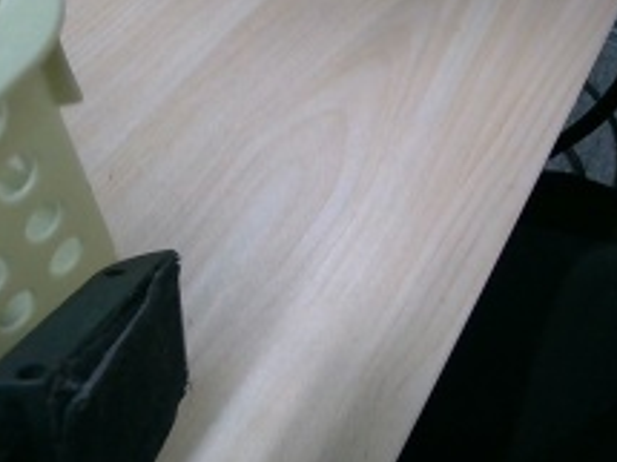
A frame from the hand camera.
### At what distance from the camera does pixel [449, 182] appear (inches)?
The depth is 7.1 inches.

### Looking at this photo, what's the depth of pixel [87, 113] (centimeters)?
18.9 centimeters from the camera.

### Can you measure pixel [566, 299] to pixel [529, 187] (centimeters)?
It's about 12.1 centimeters.

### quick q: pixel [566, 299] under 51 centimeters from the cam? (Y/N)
Y

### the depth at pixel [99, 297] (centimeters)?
It's roughly 7.7 centimeters from the lens.

